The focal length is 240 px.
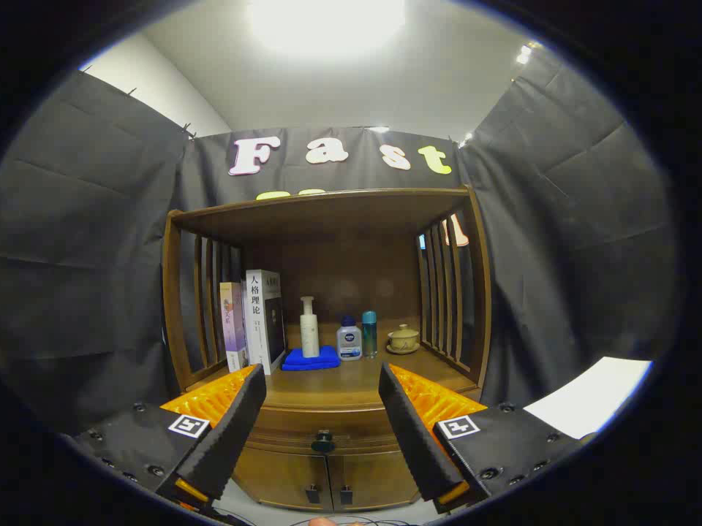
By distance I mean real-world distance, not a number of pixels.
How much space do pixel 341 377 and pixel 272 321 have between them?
21.6cm

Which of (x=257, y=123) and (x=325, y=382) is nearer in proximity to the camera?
(x=325, y=382)

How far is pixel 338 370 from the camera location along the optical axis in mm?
484

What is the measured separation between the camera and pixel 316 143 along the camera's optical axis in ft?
3.988

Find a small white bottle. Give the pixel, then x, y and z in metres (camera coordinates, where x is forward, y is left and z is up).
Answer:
(349, 340), at (0.555, 0.002, -0.217)

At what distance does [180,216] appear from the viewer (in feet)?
1.154

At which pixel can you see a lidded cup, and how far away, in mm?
[403,339], 566 mm

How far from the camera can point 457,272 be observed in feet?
1.473

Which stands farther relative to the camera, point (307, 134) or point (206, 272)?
point (307, 134)

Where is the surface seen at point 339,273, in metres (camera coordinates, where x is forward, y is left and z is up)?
(0.692, 0.032, -0.035)

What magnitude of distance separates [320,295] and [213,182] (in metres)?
0.908

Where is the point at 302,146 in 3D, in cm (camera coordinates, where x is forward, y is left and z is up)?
(119.6, 25.9, 76.7)

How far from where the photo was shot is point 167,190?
911 millimetres

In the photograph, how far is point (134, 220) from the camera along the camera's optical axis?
2.322 feet

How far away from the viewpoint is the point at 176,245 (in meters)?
0.363

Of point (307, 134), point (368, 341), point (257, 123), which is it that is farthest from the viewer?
point (257, 123)

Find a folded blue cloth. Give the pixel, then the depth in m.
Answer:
[300,363], 0.491 m

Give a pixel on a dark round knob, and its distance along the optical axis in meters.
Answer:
(324, 442), 0.279 meters

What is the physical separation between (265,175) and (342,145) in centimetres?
49.3

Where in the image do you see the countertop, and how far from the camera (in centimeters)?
[338, 383], 41.3 centimeters

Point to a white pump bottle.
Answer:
[309, 329]

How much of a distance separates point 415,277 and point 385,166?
2.813 ft

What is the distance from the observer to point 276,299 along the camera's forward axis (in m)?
0.577
